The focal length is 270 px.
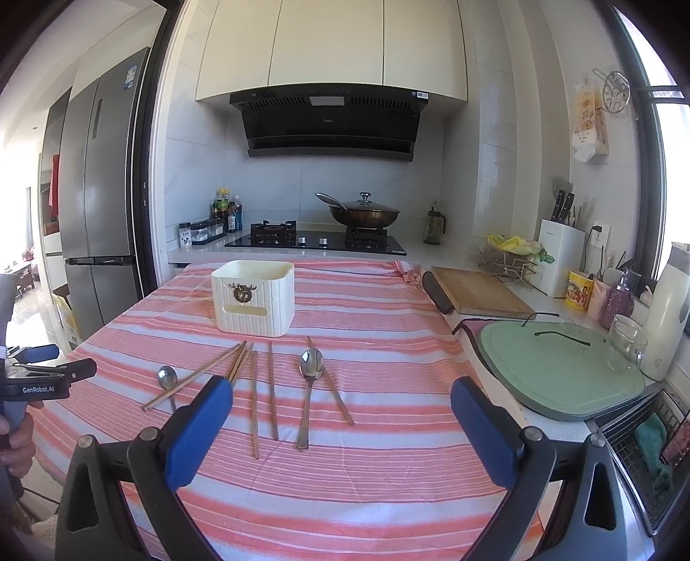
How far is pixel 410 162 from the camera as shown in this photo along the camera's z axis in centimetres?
129.7

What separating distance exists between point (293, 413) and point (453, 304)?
0.421m

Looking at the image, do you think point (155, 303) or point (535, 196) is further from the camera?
point (535, 196)

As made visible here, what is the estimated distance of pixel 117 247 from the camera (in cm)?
89.6

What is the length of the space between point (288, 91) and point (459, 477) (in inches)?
52.46

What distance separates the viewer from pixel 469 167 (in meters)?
0.923

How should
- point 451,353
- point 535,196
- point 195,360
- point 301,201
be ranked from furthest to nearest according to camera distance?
1. point 301,201
2. point 535,196
3. point 451,353
4. point 195,360

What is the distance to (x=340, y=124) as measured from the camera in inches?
43.46

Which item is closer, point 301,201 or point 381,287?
point 381,287

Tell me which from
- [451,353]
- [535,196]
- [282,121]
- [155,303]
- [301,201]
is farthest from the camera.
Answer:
[301,201]

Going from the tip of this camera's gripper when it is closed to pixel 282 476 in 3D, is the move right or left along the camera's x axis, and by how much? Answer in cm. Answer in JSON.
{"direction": "left", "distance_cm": 6.6}

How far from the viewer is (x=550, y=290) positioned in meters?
0.682

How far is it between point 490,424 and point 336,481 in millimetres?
243

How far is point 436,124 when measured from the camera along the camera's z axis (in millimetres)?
1195

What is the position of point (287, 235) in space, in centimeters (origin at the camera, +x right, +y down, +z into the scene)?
(-24.3, -28.7, 117.8)

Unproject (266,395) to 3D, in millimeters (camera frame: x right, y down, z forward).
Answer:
(-112, 147, 371)

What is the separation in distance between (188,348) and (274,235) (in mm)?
807

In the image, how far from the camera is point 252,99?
2.911ft

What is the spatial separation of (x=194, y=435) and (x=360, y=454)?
26.7 cm

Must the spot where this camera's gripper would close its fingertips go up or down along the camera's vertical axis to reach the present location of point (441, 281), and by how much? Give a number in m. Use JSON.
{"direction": "up", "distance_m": 0.084}

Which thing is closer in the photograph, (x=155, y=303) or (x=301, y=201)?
(x=155, y=303)

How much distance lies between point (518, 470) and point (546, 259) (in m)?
0.926

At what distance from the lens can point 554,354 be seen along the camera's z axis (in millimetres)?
351

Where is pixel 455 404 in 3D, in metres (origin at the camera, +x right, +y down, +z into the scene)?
(0.051, 0.047, 0.103)

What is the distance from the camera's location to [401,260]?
940 millimetres

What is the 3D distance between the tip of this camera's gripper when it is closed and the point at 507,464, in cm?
8.9

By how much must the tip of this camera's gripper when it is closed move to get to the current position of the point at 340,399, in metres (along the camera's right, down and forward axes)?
(0.000, 0.113, 0.244)
